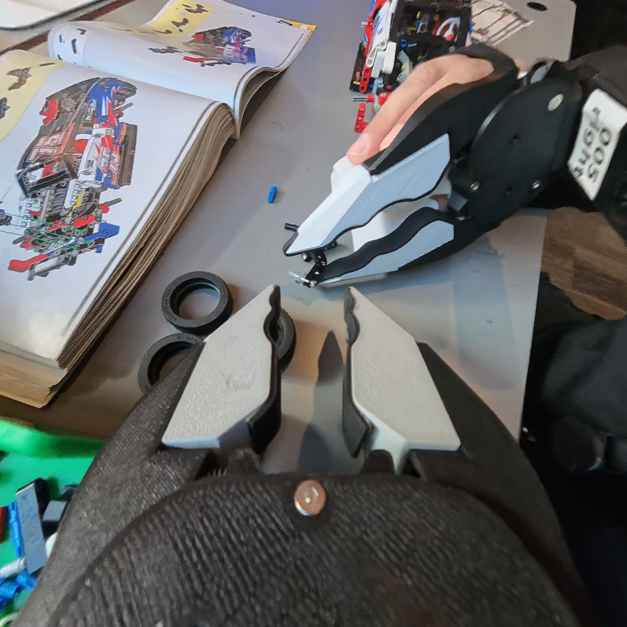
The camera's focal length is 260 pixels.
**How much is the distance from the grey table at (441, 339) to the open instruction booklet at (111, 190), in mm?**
255

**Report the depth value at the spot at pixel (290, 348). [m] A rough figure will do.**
0.16

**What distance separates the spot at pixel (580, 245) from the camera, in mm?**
1157

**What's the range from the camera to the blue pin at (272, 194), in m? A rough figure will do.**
0.23

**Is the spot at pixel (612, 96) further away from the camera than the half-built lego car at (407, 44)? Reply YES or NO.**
NO

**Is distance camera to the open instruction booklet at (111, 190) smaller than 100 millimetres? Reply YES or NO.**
NO

